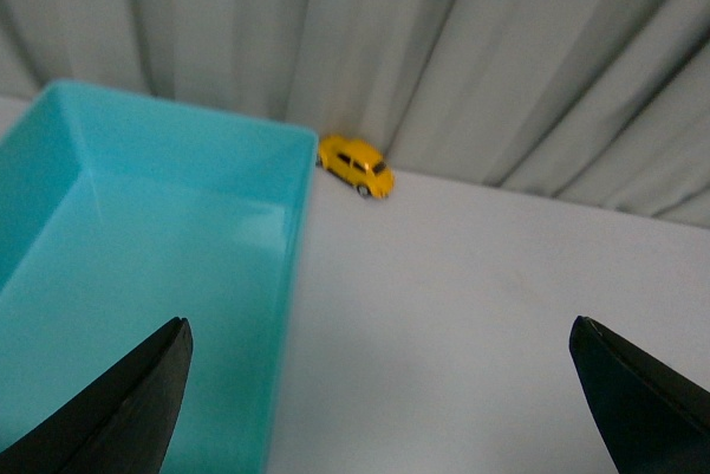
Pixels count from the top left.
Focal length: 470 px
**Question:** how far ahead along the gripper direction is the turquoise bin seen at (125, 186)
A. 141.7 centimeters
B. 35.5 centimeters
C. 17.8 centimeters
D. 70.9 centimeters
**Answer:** B. 35.5 centimeters

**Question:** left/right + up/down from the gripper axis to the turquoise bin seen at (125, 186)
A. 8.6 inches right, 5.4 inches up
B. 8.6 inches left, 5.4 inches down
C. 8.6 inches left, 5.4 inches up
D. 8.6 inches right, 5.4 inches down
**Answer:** B. 8.6 inches left, 5.4 inches down

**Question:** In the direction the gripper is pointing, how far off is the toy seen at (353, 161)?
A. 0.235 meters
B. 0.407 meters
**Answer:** B. 0.407 meters

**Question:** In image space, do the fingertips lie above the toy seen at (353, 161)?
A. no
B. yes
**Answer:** A. no

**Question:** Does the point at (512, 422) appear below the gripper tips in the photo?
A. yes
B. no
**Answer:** A. yes

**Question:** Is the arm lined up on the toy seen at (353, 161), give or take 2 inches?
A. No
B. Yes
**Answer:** A. No

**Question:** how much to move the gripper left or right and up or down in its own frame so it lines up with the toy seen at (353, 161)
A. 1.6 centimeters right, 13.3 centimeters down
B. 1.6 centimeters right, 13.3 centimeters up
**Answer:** A. 1.6 centimeters right, 13.3 centimeters down

